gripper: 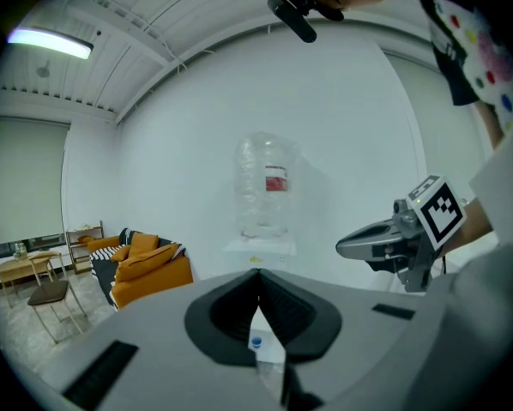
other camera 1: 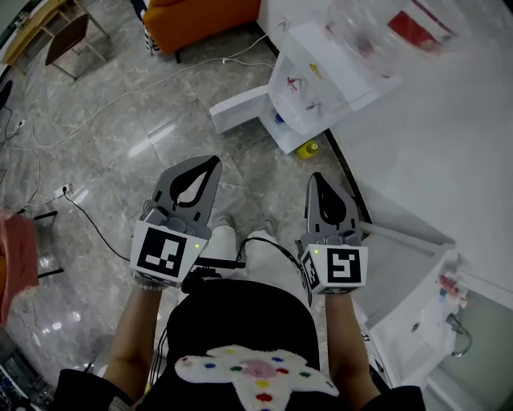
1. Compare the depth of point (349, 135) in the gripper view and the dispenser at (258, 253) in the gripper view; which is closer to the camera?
dispenser at (258, 253) in the gripper view
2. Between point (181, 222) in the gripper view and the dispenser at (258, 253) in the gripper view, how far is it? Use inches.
35.7
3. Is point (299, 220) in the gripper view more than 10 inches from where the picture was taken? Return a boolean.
true
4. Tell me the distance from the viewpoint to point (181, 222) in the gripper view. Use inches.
42.0
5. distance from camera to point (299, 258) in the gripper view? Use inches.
29.4
